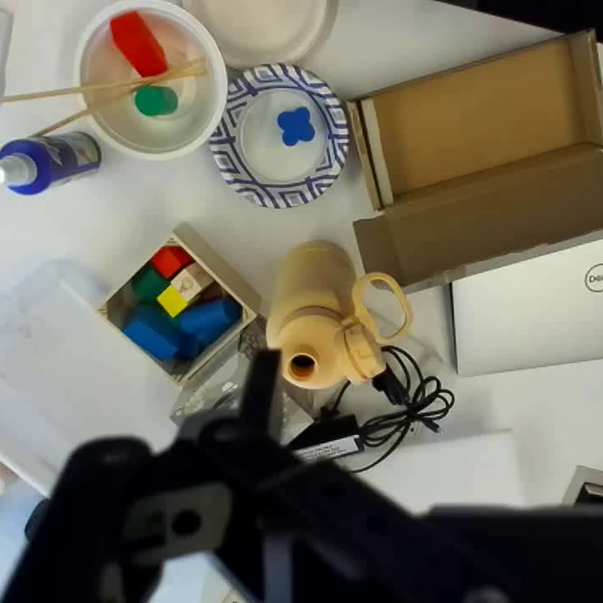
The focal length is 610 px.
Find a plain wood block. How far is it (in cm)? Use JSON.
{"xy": [192, 281], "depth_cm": 69.6}
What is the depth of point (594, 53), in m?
0.623
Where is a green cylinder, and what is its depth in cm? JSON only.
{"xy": [156, 100], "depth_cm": 65.4}
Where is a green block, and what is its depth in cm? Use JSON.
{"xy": [149, 285], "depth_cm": 70.3}
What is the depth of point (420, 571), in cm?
7.4
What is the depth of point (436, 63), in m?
0.669
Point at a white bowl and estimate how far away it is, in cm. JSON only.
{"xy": [201, 104], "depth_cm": 65.2}
